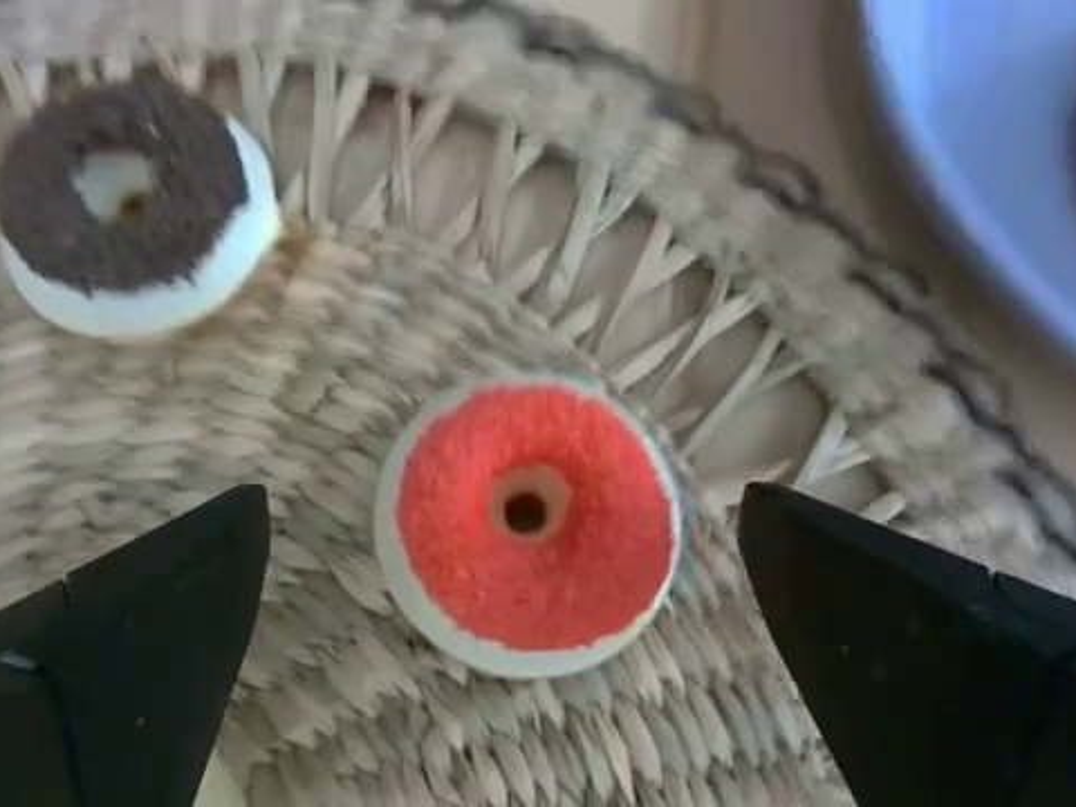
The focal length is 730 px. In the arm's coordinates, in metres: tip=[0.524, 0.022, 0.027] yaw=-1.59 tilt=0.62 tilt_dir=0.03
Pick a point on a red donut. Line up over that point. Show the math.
Red donut: at (523, 523)
Where the gripper would land: (522, 526)
Gap right in the image ≈ 0.000 m
Gap up in the image ≈ 0.001 m
Image right, in the arm's axes = (cos(yaw), sin(yaw)) = (cos(-1.59), sin(-1.59)) = (-0.019, -1.000)
Image up, in the arm's axes = (-sin(yaw), cos(yaw)) = (1.000, -0.019)
Move = gap right × image right + gap up × image up = 0.000 × (-0.019, -1.000) + 0.001 × (1.000, -0.019) = (0.001, 0.000) m
New position = tip + move = (0.524, 0.022) + (0.001, 0.000) = (0.525, 0.022) m
Length of the move = √(0.001² + 0.000²) = 0.001 m
Lined up already (within 0.02 m)? 0.001 < 0.02, so yes
